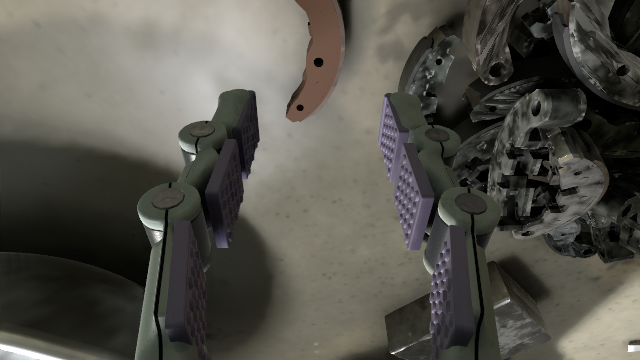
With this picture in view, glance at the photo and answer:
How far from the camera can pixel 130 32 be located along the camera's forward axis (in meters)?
0.212

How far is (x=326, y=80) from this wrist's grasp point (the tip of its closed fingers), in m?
0.084

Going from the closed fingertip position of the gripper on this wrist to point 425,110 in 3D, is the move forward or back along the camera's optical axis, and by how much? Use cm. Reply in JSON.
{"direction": "forward", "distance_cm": 8.3}

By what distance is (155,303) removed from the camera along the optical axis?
2.90 inches

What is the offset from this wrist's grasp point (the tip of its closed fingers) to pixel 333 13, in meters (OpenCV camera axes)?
(0.007, -0.068, 0.051)

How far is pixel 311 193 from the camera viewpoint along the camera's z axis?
0.286 m

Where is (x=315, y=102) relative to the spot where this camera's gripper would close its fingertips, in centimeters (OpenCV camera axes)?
(-0.2, -3.0, 8.2)

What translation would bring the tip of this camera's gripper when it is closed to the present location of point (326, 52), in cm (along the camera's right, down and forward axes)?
(0.4, -5.3, 6.4)

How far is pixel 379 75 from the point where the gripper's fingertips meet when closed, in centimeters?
10.6

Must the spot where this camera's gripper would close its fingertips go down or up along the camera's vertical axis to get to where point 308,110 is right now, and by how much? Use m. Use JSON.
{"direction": "up", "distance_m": 0.026}

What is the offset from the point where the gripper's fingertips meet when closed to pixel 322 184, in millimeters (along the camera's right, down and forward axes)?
(2, 18, 141)

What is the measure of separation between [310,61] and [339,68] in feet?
0.053

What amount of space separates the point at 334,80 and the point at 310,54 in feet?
0.065

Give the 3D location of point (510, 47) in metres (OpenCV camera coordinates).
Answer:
(0.108, -0.075, 0.217)

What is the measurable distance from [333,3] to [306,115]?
63mm

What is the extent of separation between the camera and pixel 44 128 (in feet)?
0.823

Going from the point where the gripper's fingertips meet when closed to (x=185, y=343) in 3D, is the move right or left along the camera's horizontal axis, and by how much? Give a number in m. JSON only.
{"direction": "left", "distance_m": 0.026}

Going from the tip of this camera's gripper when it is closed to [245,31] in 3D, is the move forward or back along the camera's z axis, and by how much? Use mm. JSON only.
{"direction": "forward", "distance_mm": 72}

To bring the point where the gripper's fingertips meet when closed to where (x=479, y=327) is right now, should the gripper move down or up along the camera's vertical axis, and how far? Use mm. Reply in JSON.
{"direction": "down", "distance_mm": 43}

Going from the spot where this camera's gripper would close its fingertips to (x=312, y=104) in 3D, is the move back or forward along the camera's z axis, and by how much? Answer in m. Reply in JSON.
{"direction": "forward", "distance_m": 0.083}
